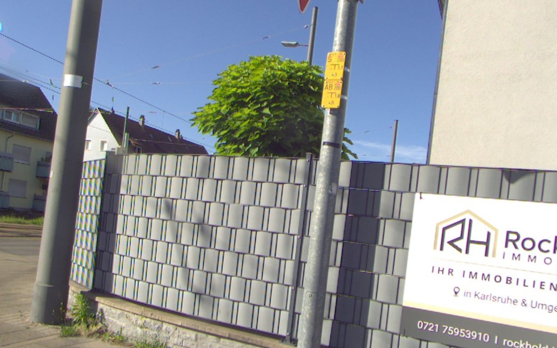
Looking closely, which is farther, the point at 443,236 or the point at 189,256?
the point at 189,256

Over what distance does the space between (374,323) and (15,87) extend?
165 ft

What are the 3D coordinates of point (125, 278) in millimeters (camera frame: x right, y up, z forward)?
(-1534, -999, 5072)

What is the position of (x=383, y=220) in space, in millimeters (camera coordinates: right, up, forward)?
(787, -344, 4002)

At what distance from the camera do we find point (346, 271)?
160 inches

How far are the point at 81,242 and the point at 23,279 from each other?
2591mm

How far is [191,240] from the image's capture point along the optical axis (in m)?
4.69

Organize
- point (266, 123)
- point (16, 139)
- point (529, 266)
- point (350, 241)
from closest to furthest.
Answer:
point (529, 266)
point (350, 241)
point (266, 123)
point (16, 139)

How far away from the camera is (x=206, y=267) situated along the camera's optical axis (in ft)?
15.0

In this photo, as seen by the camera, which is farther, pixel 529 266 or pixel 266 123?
pixel 266 123

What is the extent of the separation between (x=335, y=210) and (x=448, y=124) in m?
5.02

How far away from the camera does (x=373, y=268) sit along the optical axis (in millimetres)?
3936

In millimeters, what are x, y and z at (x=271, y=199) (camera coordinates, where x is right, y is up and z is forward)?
(-65, -210, 4369)

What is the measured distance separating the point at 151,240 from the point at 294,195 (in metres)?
1.56

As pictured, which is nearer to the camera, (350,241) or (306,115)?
(350,241)

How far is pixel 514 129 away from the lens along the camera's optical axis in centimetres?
803

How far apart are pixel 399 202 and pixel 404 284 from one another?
57 centimetres

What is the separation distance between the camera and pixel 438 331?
3656mm

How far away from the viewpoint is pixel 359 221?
13.3ft

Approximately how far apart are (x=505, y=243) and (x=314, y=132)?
10.3 feet

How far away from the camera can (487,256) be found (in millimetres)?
3612

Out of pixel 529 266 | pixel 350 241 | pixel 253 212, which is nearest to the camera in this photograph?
pixel 529 266

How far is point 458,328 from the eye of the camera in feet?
11.9
